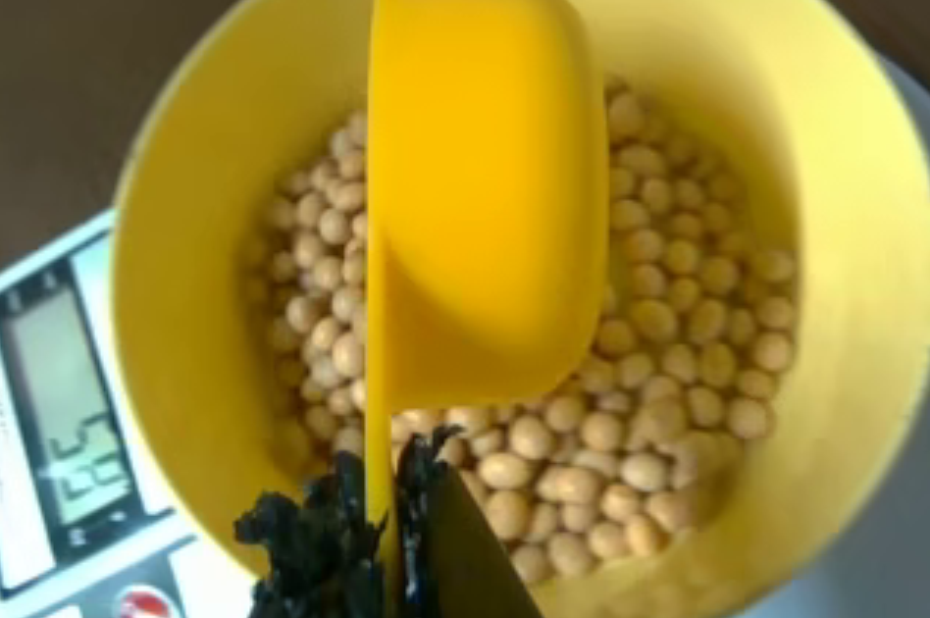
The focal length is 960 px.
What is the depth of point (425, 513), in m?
0.08
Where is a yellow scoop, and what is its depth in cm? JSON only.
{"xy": [490, 189], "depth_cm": 11.2}
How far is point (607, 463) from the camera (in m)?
0.16
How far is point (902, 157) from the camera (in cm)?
12.8
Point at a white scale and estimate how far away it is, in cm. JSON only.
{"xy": [110, 592], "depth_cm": 19.4}
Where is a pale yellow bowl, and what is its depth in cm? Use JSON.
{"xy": [716, 33], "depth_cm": 15.9}
